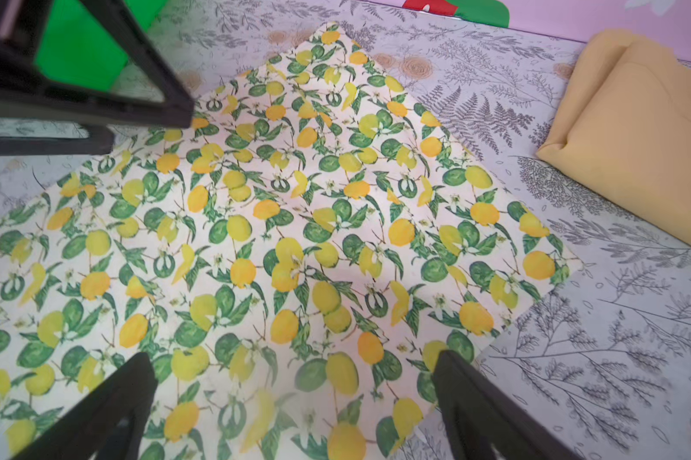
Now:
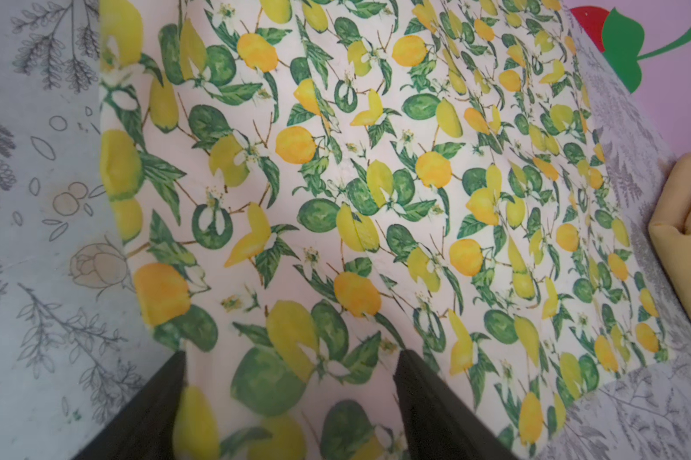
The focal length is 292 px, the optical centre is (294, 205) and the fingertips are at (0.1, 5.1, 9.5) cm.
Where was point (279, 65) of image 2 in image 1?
[111, 281]
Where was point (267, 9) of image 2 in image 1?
[93, 250]
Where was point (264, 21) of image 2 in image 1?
[94, 260]
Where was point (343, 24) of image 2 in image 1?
[151, 214]
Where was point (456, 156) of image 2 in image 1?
[252, 252]
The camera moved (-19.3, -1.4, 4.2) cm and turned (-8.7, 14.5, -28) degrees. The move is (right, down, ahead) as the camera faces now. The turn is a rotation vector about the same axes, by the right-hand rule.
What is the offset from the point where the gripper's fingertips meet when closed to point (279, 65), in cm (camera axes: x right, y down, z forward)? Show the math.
Match in image 1: (111, 281)
Lens distortion: small
With the camera's turn undone = (111, 281) rotated by (8.7, -14.5, 28) degrees = (-18, 113)
Disparity in x = -18 − 279 = -297 px
Pixels from centre = -18 − 294 = -312 px
Depth = (focal length × move right − pixels from centre × move ahead) / disparity = (292 × (-19.3) − (-312) × 4.2) / (-297) = (-5635.6 − (-1310.4)) / (-297) = -4325.2 / (-297) = 14.6 cm
Right of the camera ≈ -0.8 cm
Down from the camera ≈ -6.5 cm
Offset = (right, down, depth) − fingertips = (-0.8, -6.5, 14.6) − (0.1, 5.1, 9.5) = (-0.9, -11.6, 5.1) cm
Between the fingers? no
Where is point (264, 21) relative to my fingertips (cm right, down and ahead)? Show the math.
Match in image 1: (94, 260)
Lens distortion: small
With the camera's turn undone = (94, 260) rotated by (8.7, -14.5, 28) degrees = (-33, 77)
Disparity in x = -33 − 264 = -297 px
Pixels from centre = -33 − 294 = -327 px
Depth = (focal length × move right − pixels from centre × move ahead) / disparity = (292 × (-19.3) − (-327) × 4.2) / (-297) = (-5635.6 − (-1373.4)) / (-297) = -4262.2 / (-297) = 14.4 cm
Right of the camera ≈ -1.5 cm
Down from the camera ≈ -8.5 cm
Offset = (right, down, depth) − fingertips = (-1.5, -8.5, 14.4) − (0.1, 5.1, 9.5) = (-1.6, -13.6, 4.9) cm
Between the fingers? no
